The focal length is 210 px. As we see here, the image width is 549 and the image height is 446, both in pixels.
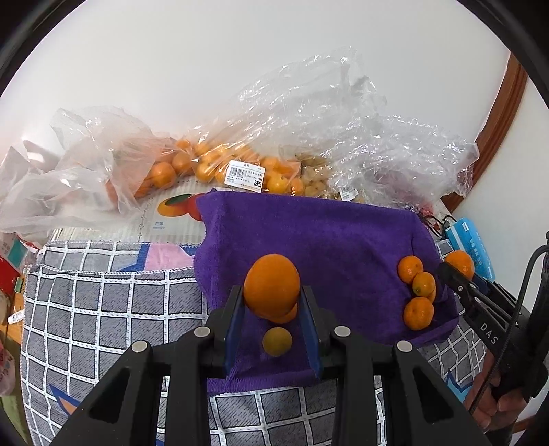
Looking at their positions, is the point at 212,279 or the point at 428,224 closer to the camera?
the point at 212,279

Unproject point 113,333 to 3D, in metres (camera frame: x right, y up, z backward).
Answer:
(-0.161, -0.098, -0.154)

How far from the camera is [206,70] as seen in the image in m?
0.23

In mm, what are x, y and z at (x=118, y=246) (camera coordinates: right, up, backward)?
(-187, -10, -209)

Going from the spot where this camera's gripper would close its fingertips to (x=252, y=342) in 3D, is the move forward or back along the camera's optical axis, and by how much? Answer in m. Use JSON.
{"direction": "forward", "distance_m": 0.047}

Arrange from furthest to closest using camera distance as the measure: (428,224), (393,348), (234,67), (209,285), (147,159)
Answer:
1. (428,224)
2. (234,67)
3. (147,159)
4. (209,285)
5. (393,348)

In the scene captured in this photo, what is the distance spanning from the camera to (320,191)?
300 millimetres

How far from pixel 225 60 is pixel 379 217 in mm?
338

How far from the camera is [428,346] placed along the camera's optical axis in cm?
20.5

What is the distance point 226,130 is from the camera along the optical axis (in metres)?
0.26

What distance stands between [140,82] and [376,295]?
46.8cm

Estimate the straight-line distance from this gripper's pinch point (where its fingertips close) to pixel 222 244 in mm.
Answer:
95

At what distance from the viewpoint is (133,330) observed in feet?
0.54

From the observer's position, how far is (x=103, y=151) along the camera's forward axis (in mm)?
137

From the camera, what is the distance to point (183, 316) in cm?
18.1

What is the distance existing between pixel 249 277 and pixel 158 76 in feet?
1.09

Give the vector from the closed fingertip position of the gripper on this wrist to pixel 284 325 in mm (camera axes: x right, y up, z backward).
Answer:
(14, -52, -68)

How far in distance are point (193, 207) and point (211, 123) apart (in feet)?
0.41

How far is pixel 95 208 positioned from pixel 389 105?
0.52m

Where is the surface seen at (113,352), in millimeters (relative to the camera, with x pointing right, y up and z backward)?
(-157, -114, -143)

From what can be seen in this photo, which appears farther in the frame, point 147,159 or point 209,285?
point 147,159

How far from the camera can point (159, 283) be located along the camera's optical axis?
0.20m

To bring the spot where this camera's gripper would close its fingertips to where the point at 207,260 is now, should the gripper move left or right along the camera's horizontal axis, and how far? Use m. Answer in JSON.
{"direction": "left", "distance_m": 0.060}

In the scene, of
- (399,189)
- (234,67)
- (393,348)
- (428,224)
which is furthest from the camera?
(428,224)

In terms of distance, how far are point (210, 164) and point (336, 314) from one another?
0.860ft

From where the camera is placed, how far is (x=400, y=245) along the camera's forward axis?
0.30 m
